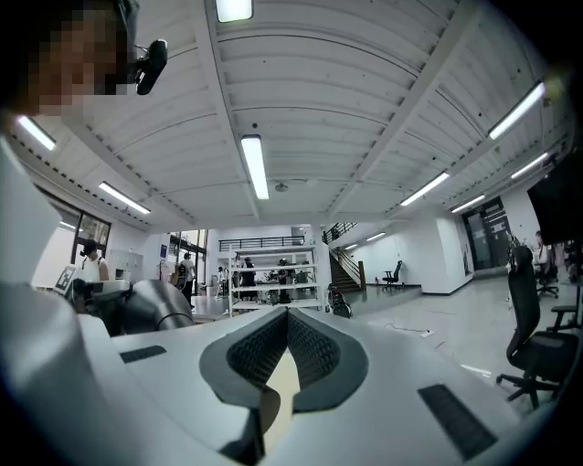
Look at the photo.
Input: Which one's nearer, point <312, 171> or point <273, 196>?
Output: point <312, 171>
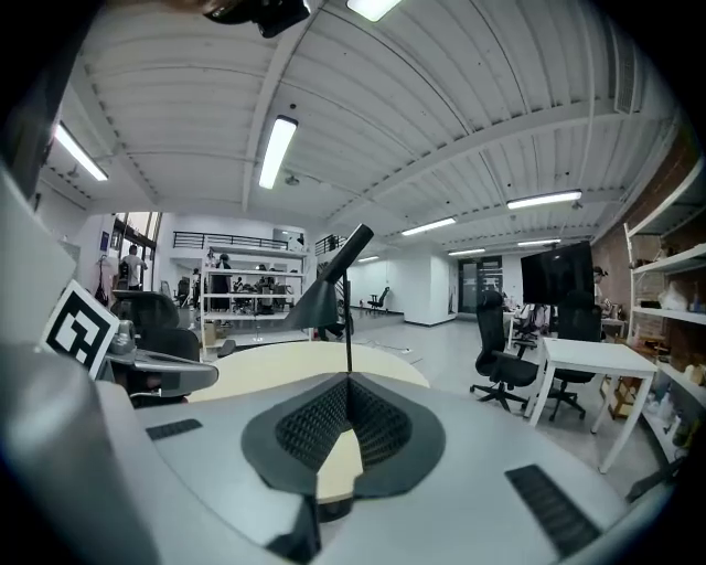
Input: Which one's nearer, point <440, 364> or point <329, 204>?
Output: point <440, 364>
